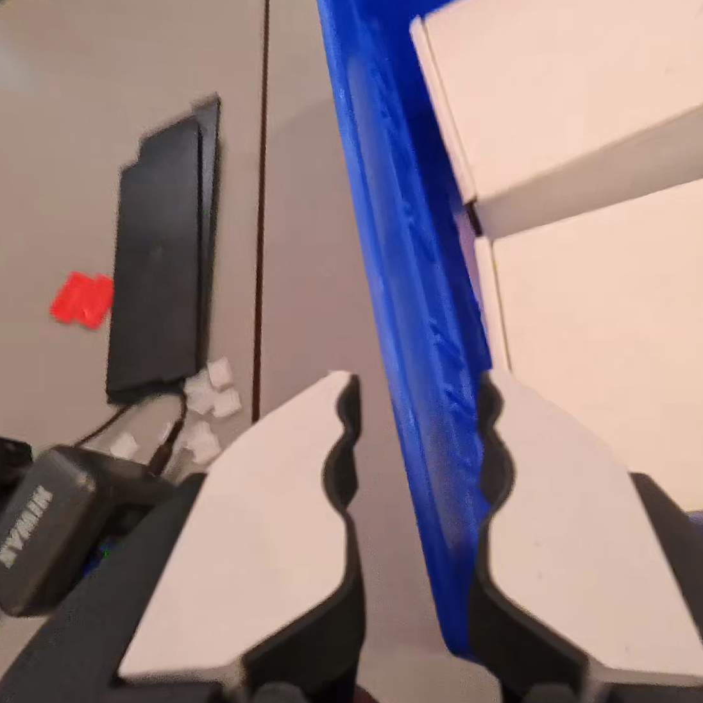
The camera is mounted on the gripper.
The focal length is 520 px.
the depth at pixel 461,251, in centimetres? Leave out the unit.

24.2

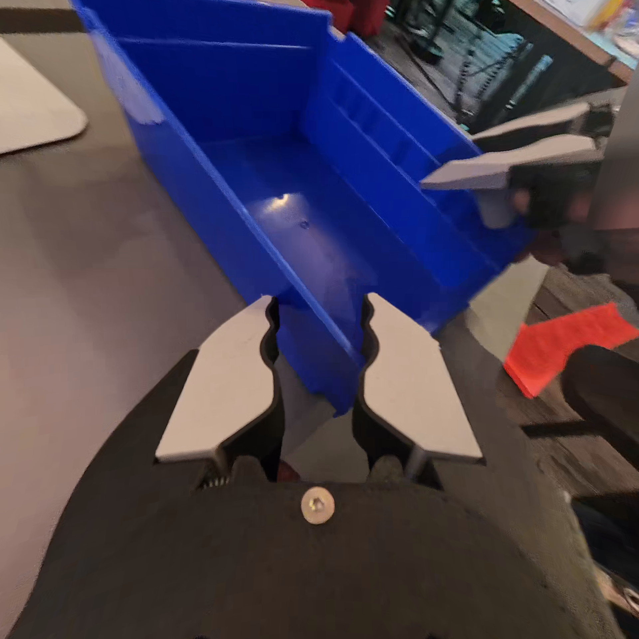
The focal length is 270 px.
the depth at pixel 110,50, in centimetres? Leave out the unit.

14.4

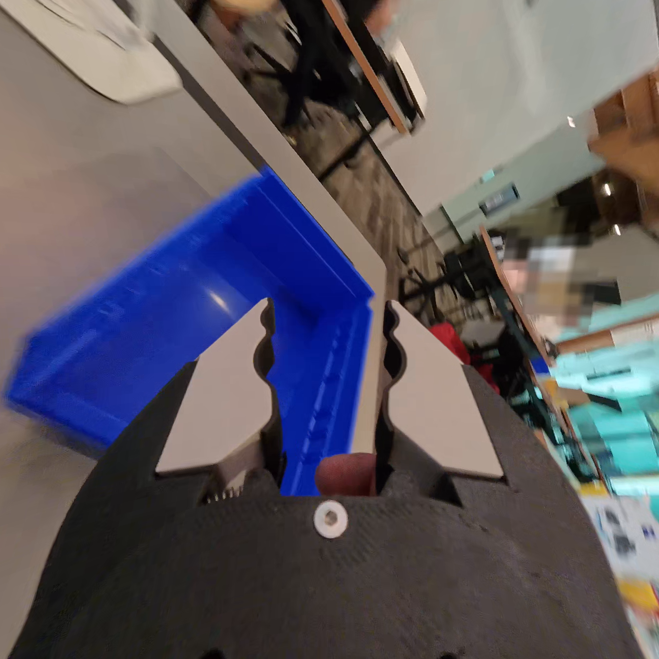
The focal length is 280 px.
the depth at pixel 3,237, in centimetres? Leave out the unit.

20.4

